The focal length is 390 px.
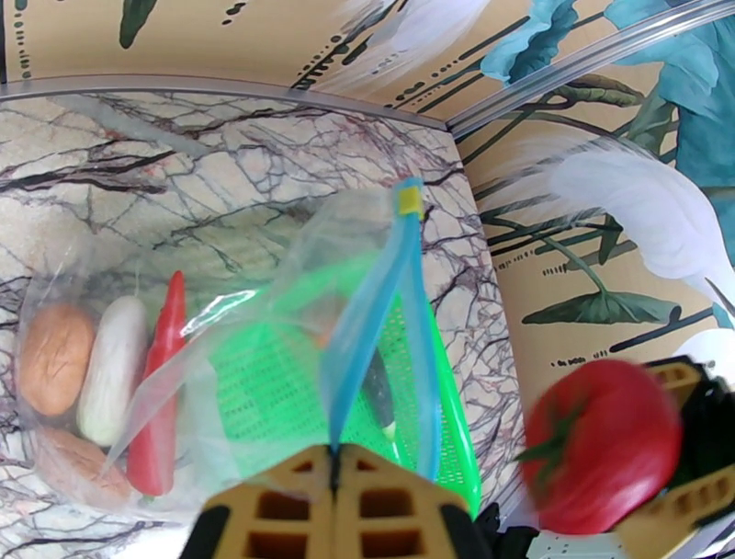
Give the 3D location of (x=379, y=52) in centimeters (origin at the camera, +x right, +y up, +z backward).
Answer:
(5.3, 31.0, -47.1)

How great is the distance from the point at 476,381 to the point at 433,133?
1.551ft

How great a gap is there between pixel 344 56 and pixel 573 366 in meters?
0.712

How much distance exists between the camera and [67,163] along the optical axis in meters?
0.293

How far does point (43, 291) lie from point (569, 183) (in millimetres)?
821

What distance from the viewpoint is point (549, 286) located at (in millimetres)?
697

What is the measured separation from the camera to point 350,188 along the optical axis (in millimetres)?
523

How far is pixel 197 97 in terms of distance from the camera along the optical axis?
1.316ft

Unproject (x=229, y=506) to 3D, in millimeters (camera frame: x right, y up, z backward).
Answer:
(-25, -51, -71)

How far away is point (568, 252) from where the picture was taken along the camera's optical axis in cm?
65.9

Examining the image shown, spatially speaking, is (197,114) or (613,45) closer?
(197,114)

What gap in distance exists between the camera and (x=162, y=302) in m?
0.333

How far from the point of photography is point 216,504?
7.1 centimetres

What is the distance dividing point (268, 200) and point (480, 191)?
527 millimetres

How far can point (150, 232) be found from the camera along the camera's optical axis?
0.339 metres

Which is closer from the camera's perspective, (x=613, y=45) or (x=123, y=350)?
(x=123, y=350)

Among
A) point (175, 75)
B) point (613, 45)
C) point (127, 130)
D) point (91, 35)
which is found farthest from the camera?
point (613, 45)

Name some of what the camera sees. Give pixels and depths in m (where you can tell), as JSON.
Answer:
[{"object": "tan potato", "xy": [55, 358], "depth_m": 0.254}, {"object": "red chili", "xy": [162, 396]}, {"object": "white radish", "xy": [112, 367], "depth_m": 0.268}, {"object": "light blue zipper", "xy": [368, 321]}, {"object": "zip-top bag", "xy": [230, 303], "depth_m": 0.371}]
